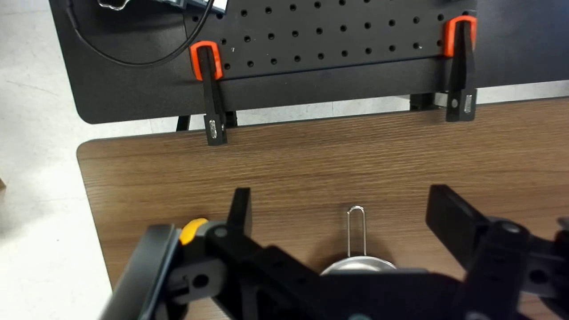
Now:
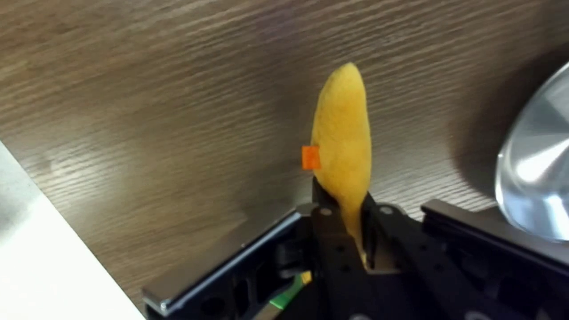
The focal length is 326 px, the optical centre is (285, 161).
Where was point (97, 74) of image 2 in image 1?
[152, 217]
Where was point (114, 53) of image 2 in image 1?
[162, 212]
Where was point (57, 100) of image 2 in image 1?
[131, 223]
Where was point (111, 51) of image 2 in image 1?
[161, 211]
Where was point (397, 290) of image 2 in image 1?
on the gripper
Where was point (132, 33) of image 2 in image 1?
[172, 207]
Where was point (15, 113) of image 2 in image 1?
[111, 223]
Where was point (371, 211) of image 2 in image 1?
on the gripper
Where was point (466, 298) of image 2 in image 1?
on the gripper
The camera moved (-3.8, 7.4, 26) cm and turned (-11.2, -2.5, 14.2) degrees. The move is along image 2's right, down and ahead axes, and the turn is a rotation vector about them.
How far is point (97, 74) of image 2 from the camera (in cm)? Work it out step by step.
Match in image 1: (152, 217)
Lens distortion: small
Without the rotation = (152, 217) rotated by (11.2, 2.5, -14.2) degrees = (180, 181)
Shift in y = 181 − 74 = 107 px
Pixels from centre = 181 − 161 = 20 px
Depth = (focal length × move down − pixels from centre × move ahead) ÷ shift = (326 × 7.4 − 20 × 26) ÷ 107 = (2412.4 − 520) ÷ 107 = 1892.4 ÷ 107 = 17.7 cm
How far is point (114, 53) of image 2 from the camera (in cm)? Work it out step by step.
Match in image 1: (162, 212)
Lens distortion: small
Without the rotation = (162, 212) rotated by (11.2, 2.5, -14.2) degrees = (188, 174)
Shift in y = 174 − 53 = 121 px
Pixels from centre = 174 − 161 = 13 px
Depth = (focal length × move down − pixels from centre × move ahead) ÷ shift = (326 × 7.4 − 13 × 26) ÷ 121 = (2412.4 − 338) ÷ 121 = 2074.4 ÷ 121 = 17.1 cm
